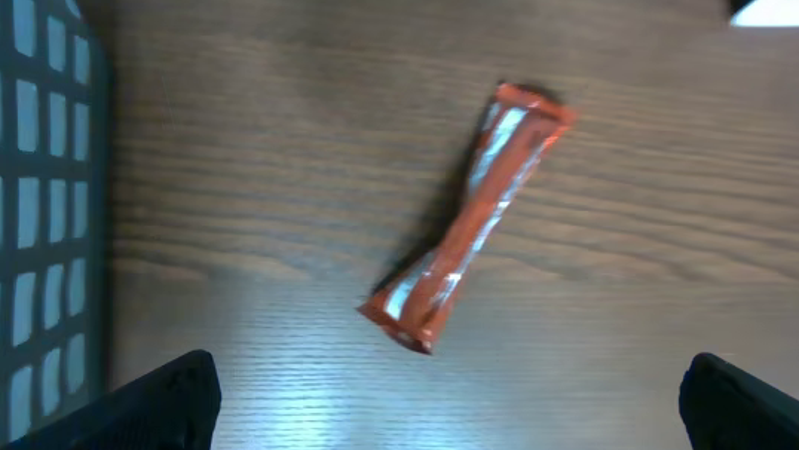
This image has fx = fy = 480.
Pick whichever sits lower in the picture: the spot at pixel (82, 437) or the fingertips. the spot at pixel (82, 437)
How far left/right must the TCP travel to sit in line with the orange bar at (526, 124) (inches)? right by 2
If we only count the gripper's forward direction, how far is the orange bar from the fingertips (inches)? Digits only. 8
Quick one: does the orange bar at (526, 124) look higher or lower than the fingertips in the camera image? higher
